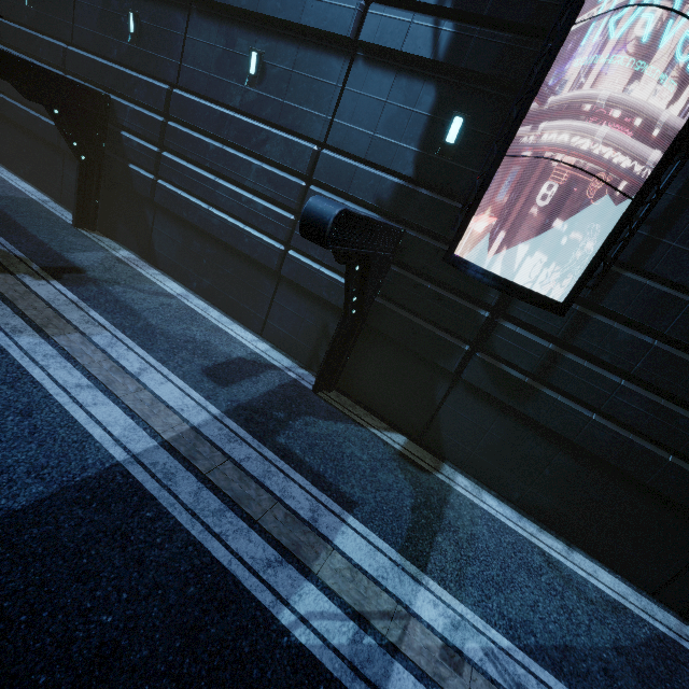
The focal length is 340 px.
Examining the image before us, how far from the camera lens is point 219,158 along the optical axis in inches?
419

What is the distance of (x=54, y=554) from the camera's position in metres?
4.26

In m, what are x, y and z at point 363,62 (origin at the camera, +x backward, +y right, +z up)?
(-8.42, 0.46, 6.88)

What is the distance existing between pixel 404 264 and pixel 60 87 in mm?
12529

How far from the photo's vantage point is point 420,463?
8820 mm

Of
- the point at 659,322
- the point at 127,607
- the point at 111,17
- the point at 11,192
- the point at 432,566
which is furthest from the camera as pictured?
the point at 11,192

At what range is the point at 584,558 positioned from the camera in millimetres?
8062

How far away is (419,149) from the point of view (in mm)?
8211

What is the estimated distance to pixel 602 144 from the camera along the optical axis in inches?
271

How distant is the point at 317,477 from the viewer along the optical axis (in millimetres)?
7047

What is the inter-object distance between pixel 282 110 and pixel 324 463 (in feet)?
31.0

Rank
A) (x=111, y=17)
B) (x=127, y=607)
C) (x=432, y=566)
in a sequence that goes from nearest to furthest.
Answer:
(x=127, y=607) → (x=432, y=566) → (x=111, y=17)

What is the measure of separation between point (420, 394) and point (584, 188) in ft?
19.0

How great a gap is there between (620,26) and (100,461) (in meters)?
11.7

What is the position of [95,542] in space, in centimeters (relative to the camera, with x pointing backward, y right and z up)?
(-455, -329, -261)

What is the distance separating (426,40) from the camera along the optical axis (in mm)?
7535

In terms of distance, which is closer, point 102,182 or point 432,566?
point 432,566

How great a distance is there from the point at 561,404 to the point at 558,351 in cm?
120

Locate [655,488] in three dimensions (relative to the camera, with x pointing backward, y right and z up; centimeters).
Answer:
(-718, 648, -300)

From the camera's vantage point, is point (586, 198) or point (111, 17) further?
point (111, 17)

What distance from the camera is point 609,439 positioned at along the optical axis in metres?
7.39

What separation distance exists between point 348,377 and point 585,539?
7000 mm

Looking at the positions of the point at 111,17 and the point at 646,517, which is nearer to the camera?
the point at 646,517
